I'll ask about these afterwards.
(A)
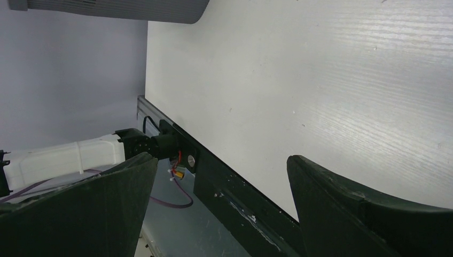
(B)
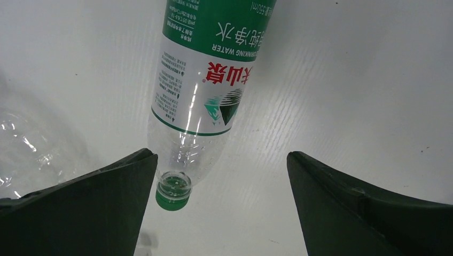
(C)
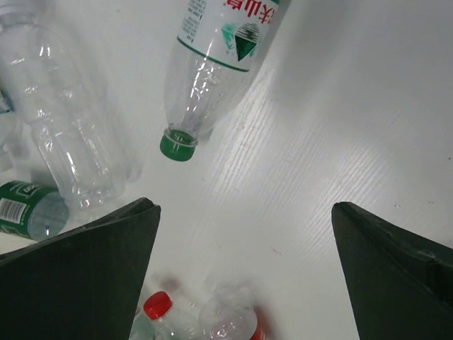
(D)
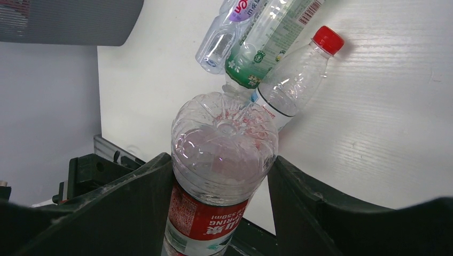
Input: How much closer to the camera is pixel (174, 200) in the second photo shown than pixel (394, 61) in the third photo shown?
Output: 3.4 centimeters
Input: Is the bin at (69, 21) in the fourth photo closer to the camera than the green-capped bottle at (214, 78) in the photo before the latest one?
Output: nope
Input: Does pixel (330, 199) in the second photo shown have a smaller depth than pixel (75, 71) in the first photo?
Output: yep
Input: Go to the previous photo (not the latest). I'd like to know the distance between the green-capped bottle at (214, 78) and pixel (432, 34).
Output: roughly 17.5 centimeters
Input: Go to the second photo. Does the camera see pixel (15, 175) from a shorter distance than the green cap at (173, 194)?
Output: nope
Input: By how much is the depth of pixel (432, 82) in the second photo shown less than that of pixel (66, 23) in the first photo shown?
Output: 40.8 centimeters
